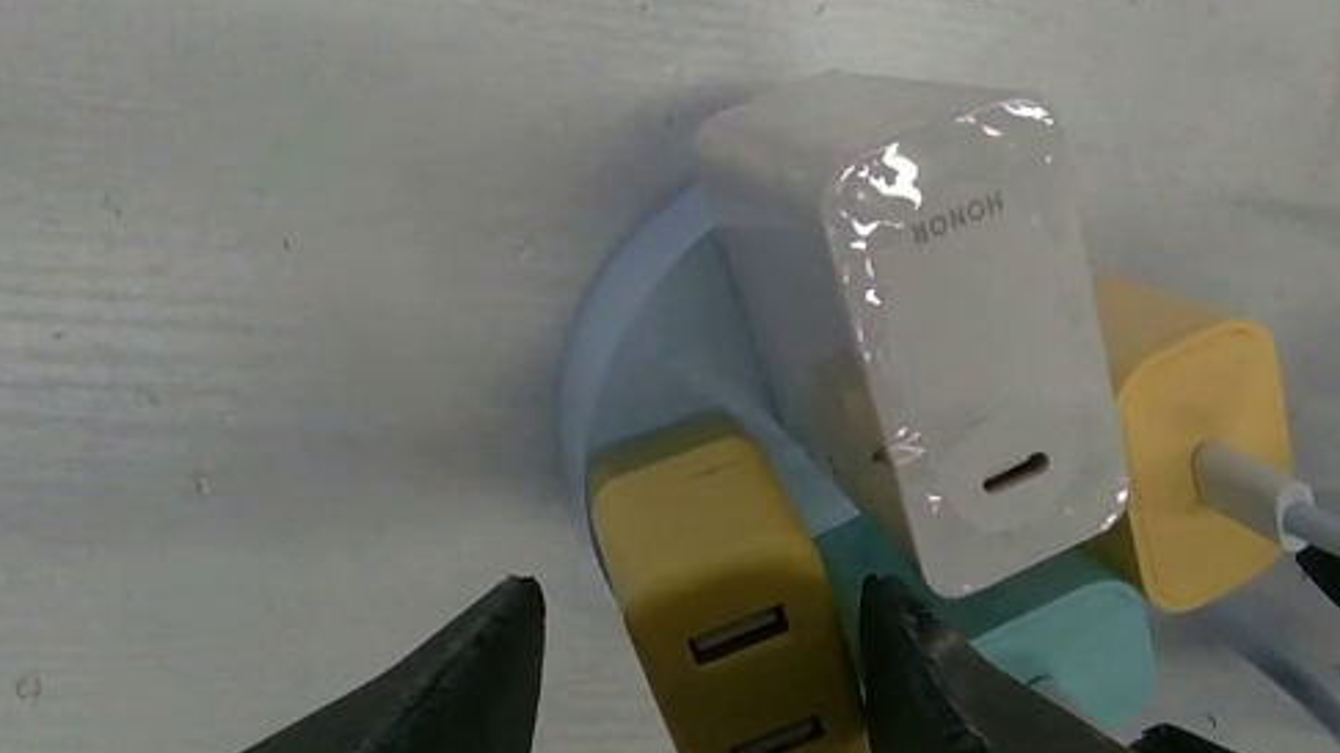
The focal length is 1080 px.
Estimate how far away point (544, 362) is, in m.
0.190
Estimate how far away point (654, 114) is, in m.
0.181
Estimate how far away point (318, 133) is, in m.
0.167
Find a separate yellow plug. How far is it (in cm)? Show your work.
Position in the image: (709, 558)
Edges: (635, 650), (826, 577)
Size in the image = √((826 - 635)² + (650 - 577)²) = 204 px
Actual size ≈ 2.5 cm
Distance = focal length · actual size / size in the image = 1080 · 2.5 / 204 = 13.2 cm
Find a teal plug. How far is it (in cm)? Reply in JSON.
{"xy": [1060, 627], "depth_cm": 15.1}
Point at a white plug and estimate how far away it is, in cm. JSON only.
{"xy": [900, 230], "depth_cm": 11.0}
